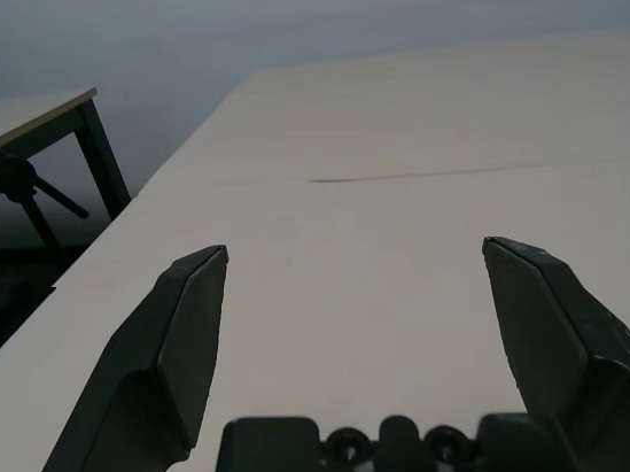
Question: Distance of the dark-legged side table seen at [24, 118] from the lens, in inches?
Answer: The camera is 36.5 inches from the dark-legged side table seen at [24, 118].

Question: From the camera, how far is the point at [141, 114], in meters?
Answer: 1.231 meters from the camera.

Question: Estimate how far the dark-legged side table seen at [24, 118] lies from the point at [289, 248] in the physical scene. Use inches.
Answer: Around 33.3 inches, point to point.

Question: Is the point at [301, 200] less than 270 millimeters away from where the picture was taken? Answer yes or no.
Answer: No.

